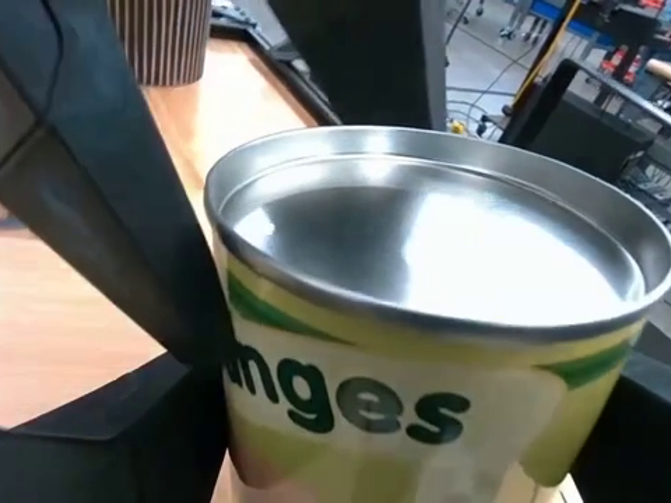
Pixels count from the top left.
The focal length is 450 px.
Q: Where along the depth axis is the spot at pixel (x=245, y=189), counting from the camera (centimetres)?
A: 8.4
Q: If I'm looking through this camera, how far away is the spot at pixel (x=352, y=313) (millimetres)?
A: 49
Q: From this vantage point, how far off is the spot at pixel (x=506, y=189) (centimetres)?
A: 9.2
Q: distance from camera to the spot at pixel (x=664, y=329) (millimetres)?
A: 1856
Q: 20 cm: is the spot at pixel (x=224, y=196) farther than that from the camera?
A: no
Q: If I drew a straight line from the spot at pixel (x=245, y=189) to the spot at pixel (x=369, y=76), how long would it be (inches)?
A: 1.8
